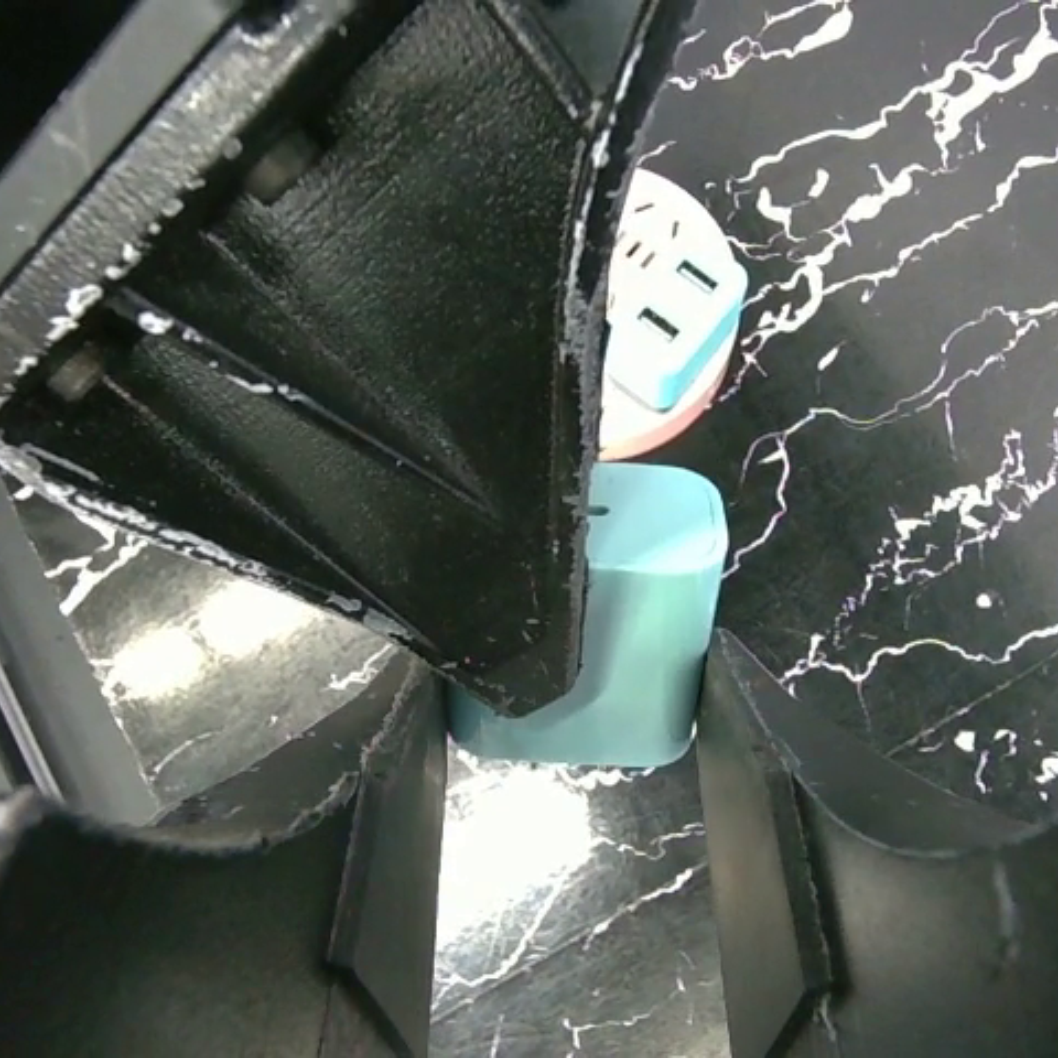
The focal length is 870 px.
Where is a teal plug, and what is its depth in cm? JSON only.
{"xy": [655, 549], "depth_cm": 12.2}
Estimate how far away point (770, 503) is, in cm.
31.0
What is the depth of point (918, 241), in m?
0.32
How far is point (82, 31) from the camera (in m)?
0.06
